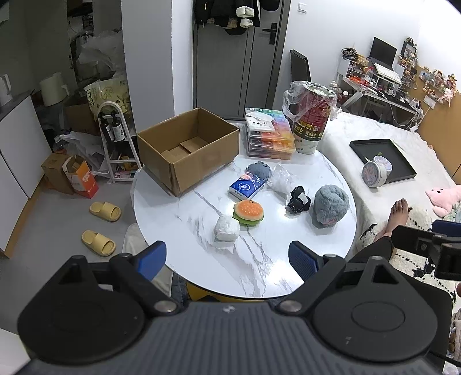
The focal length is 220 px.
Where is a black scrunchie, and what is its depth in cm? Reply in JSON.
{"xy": [298, 200], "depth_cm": 46.6}
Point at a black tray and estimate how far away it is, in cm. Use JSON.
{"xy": [399, 164], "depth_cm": 107.7}
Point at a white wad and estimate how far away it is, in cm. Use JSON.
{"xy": [226, 229], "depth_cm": 39.2}
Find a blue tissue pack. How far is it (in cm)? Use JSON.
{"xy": [246, 187], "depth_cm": 47.9}
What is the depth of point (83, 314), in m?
0.047
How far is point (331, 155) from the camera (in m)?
1.138
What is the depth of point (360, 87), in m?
1.409
